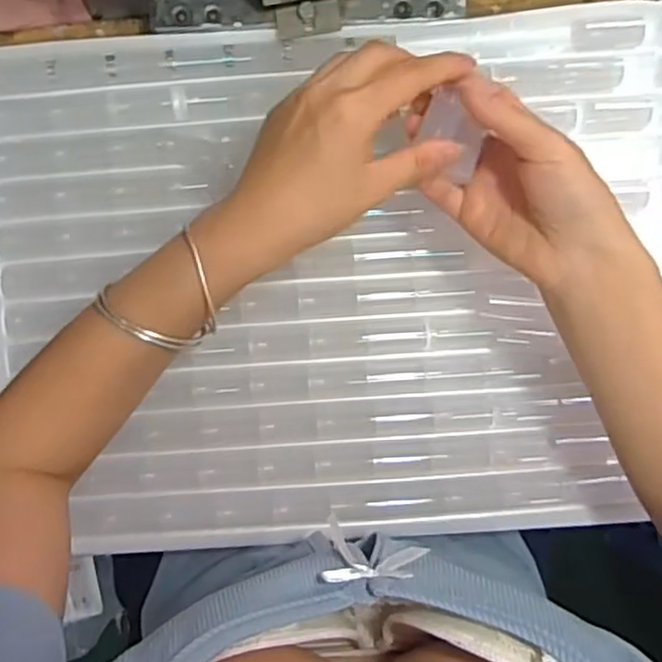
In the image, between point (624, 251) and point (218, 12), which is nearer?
point (624, 251)

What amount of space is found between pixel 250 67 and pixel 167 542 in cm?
31.5

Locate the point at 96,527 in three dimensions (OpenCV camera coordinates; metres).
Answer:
(-0.152, 0.127, 0.438)

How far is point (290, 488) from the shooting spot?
17.90 inches

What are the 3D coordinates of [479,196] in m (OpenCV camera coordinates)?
(0.080, -0.073, 0.386)

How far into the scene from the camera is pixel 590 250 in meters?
0.345

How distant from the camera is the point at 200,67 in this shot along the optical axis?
0.444 metres

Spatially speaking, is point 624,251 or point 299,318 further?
point 299,318

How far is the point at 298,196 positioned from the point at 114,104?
195 millimetres

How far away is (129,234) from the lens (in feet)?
1.469

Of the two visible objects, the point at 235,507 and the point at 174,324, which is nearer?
the point at 174,324

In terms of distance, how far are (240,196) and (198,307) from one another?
0.186 ft

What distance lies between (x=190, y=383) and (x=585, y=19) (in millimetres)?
347

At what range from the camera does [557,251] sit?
353 mm

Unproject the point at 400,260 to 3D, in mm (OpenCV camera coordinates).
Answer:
(45, -46, 458)

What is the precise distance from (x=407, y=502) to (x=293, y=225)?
0.721 ft

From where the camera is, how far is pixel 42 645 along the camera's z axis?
27.6 cm

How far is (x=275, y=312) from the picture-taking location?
0.451 metres

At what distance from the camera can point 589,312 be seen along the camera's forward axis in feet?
1.173

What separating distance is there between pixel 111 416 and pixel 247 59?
242 mm

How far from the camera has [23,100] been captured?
1.431 ft
